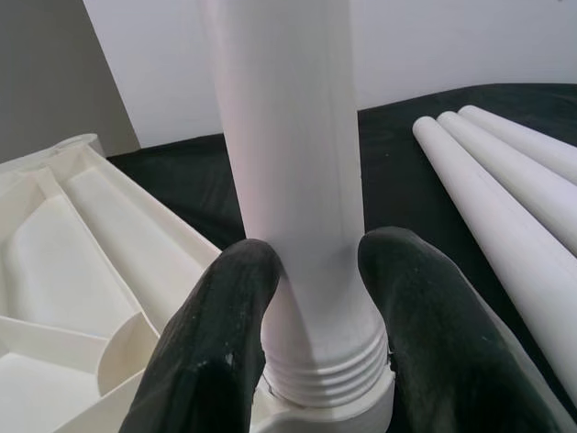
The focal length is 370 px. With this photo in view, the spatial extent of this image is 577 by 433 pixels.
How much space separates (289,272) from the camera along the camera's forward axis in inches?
4.00

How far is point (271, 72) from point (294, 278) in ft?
0.174

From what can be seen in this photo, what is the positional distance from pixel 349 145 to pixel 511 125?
26.5 centimetres

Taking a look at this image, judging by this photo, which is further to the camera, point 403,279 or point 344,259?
point 344,259

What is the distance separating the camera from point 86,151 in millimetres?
425

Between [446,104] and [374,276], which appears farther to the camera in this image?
[446,104]

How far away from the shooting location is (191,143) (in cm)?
42.2

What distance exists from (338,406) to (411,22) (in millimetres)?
403

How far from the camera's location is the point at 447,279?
0.221ft

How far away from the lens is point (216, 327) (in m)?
0.062

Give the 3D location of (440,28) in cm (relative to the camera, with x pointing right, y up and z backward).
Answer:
(16.3, 20.1, -39.2)

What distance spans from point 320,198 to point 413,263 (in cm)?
2.9

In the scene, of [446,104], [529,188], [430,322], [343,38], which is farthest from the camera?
[446,104]

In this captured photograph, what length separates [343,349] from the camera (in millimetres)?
105

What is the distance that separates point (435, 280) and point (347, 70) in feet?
0.175

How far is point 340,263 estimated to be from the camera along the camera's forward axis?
4.04 inches

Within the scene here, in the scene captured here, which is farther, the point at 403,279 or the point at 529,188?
the point at 529,188

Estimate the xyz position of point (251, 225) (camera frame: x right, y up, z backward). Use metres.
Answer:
(-0.010, -0.002, -0.103)

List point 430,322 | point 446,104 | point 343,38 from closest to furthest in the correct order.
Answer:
point 430,322 → point 343,38 → point 446,104

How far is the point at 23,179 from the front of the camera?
36.5cm

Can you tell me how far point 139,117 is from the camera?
459 millimetres

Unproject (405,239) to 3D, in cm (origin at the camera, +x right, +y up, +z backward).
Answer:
(2.7, -0.5, -8.6)
